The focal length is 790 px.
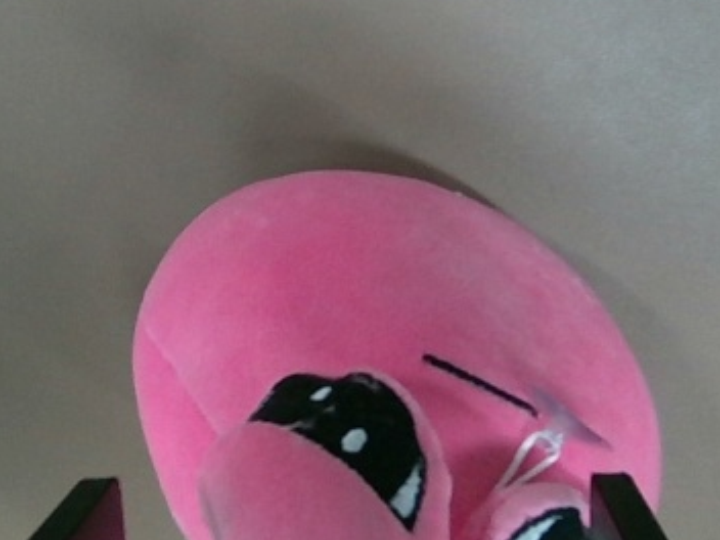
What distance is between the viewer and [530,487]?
180 mm

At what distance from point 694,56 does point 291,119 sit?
15.7 centimetres

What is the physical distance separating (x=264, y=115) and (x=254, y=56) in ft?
0.08

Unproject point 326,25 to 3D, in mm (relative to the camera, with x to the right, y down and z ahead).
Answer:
(-13, -96, 303)

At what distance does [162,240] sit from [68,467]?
0.400 feet

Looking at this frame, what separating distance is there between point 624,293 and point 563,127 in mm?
72

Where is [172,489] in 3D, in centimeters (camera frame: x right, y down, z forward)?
(-5.6, 6.5, 24.7)

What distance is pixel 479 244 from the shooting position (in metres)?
0.23

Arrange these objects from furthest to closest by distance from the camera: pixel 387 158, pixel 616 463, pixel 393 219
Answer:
1. pixel 387 158
2. pixel 393 219
3. pixel 616 463

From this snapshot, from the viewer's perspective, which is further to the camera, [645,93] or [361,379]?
[645,93]

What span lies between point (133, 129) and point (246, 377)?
0.17 metres

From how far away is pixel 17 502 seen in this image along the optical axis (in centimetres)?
39.2

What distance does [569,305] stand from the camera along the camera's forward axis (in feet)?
0.78

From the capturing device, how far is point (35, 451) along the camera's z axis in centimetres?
38.2

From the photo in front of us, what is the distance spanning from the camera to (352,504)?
0.15 metres

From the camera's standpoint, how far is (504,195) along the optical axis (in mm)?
311

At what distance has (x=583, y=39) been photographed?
0.946 ft

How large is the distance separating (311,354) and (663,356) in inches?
7.22

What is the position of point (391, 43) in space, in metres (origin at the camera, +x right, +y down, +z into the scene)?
(0.012, -0.088, 0.301)

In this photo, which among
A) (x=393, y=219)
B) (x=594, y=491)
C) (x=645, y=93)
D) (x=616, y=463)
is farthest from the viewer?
(x=645, y=93)

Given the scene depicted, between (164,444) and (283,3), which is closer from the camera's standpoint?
(164,444)

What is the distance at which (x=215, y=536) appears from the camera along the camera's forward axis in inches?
6.02

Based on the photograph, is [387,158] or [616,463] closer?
[616,463]
